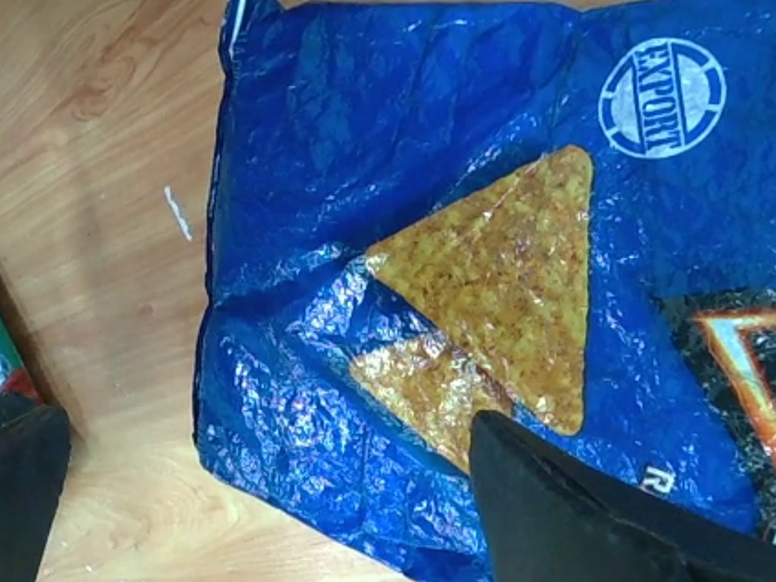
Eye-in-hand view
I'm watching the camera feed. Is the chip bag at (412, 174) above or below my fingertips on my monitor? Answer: The chip bag at (412, 174) appears above the fingertips in the 2D image.
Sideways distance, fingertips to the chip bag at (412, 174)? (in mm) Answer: Maybe 40 mm right.
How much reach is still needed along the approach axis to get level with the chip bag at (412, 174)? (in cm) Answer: 8.6 cm or so.
